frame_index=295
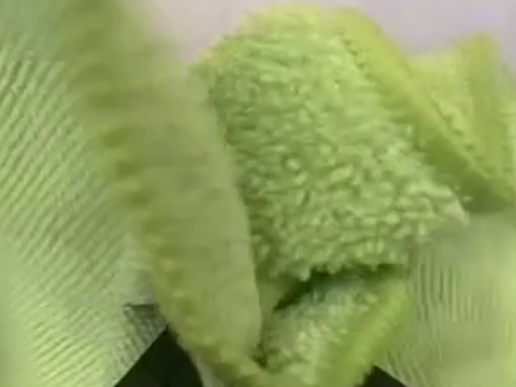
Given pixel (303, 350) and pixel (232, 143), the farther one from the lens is pixel (232, 143).
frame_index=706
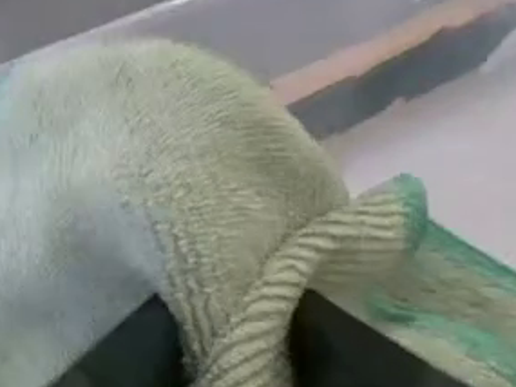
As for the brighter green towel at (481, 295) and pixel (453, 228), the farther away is pixel (453, 228).
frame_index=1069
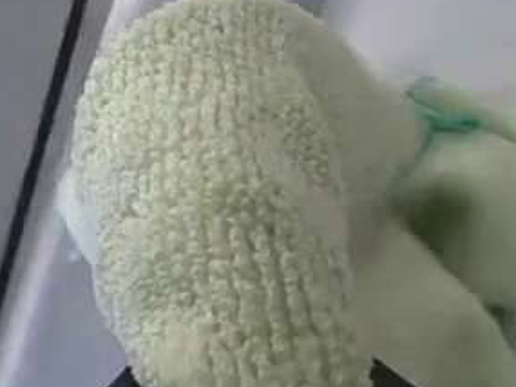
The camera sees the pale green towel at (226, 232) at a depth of 8 cm.
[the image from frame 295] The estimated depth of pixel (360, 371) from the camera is 7 cm.
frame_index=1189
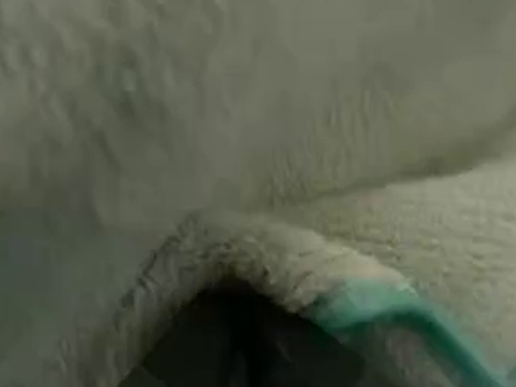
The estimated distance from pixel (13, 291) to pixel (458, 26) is 10 cm.
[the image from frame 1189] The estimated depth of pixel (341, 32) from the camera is 11 cm.
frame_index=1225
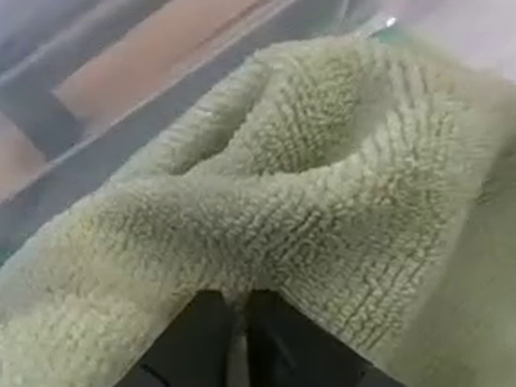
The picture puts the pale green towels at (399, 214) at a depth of 11 cm.
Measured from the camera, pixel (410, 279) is 11 cm away.
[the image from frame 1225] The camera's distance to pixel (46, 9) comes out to 23 cm.
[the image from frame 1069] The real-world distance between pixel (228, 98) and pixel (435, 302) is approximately 9 cm.
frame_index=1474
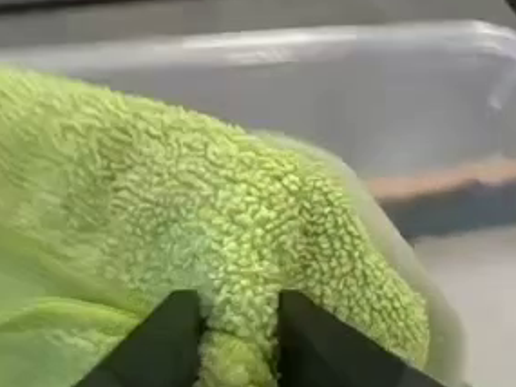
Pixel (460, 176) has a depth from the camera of 35 cm.
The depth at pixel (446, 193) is 34 cm.
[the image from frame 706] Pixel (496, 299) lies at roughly 13 cm from the camera.
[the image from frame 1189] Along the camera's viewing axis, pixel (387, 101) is 12 cm out.
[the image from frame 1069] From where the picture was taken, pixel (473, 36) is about 32 cm away.
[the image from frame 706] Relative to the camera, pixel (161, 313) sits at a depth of 9 cm.
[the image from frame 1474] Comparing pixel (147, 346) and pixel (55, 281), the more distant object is pixel (55, 281).
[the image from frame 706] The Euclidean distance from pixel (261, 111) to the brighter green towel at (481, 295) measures 6 cm.
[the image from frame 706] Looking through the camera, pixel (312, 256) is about 10 cm away.
